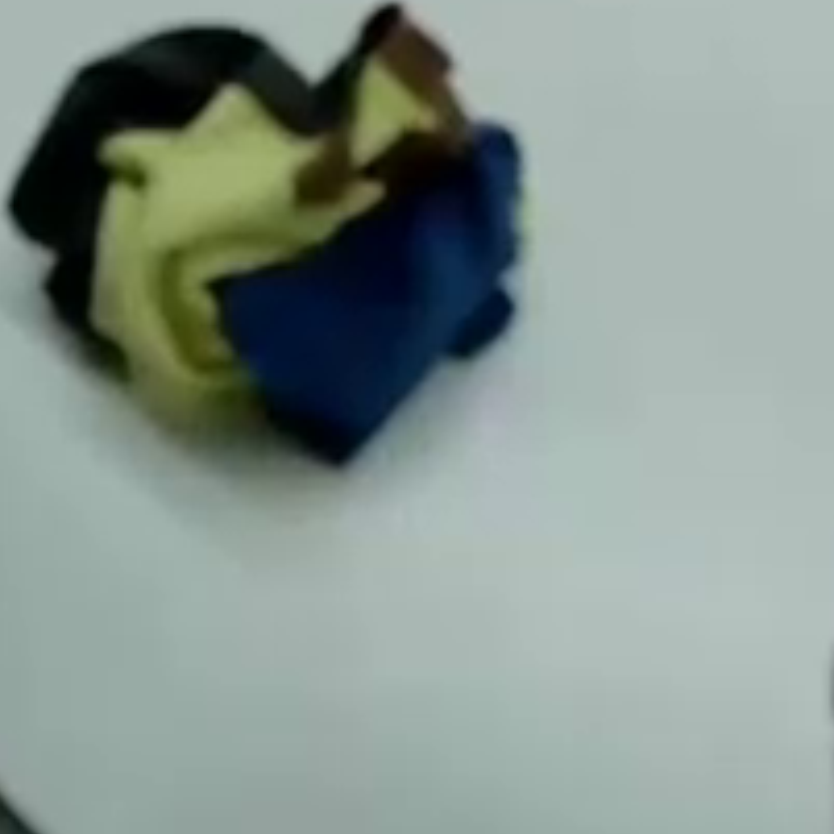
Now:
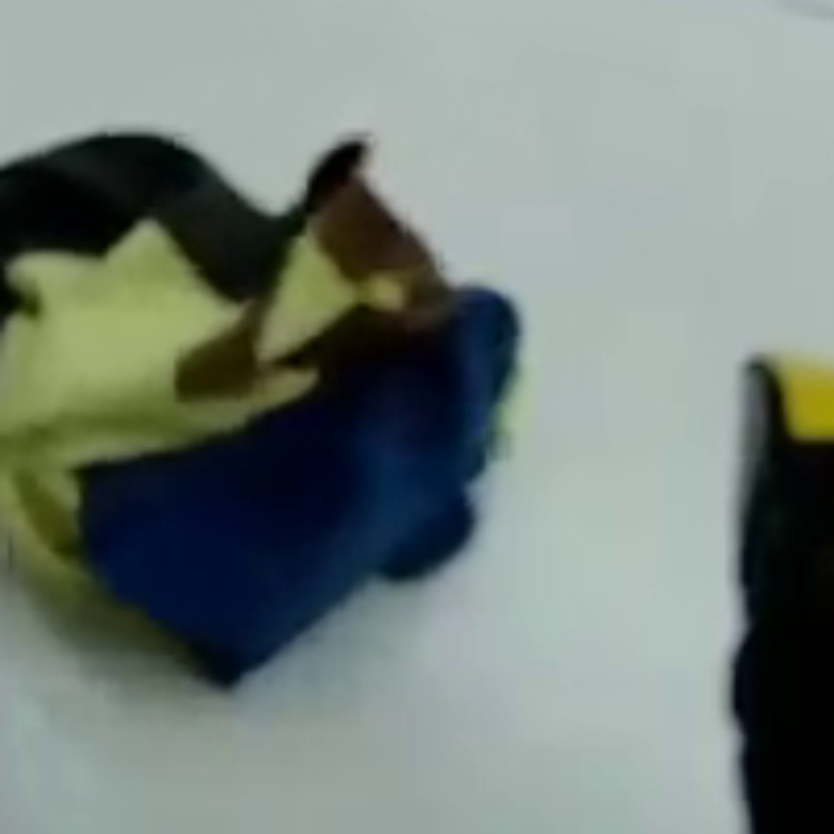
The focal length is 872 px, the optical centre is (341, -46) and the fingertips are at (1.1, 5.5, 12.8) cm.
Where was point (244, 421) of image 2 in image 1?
[333, 231]
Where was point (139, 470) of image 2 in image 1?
[256, 281]
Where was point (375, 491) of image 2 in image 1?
[435, 283]
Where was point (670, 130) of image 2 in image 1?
[611, 10]
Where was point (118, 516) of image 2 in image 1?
[248, 314]
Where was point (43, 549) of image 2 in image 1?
[172, 361]
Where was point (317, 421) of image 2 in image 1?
[384, 230]
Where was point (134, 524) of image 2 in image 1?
[263, 318]
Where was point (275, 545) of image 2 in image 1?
[365, 335]
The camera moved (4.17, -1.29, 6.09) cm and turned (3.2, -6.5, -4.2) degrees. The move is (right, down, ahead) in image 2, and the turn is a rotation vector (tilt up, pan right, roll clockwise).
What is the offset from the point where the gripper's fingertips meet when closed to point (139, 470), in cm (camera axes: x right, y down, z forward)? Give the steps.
Match in image 1: (256, 281)
Lens distortion: too large to triangulate
Depth ≈ 16.9 cm
Right of the camera ≈ -4.6 cm
Down from the camera ≈ 11.7 cm
From the fingertips = (right, down, depth) - fingertips = (-4.6, 11.7, 16.9) - (1.1, 5.5, 12.8) = (-5.7, 6.2, 4.1) cm
Between the fingers? no
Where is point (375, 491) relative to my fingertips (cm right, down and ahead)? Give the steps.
Match in image 1: (435, 283)
Lens distortion: significant, but it mostly cancels in the depth
Corrected for the turn = (435, 283) rotated by (-3.2, 6.5, 4.2) degrees = (513, 356)
Parallax in x = 513 - 375 = 138 px
Pixels from centre = 513 - 341 = 172 px
Depth = (focal length · move right - pixels from centre · move ahead) / parallax = (872 · 4.17 - 172 · 6.09) / 138 = (3636.24 - 1047.48) / 138 = 2588.76 / 138 = 18.8 cm
Right of the camera ≈ 0.9 cm
Down from the camera ≈ 13.4 cm
From the fingertips = (right, down, depth) - fingertips = (0.9, 13.4, 18.8) - (1.1, 5.5, 12.8) = (-0.2, 7.9, 6.0) cm
Between the fingers? no
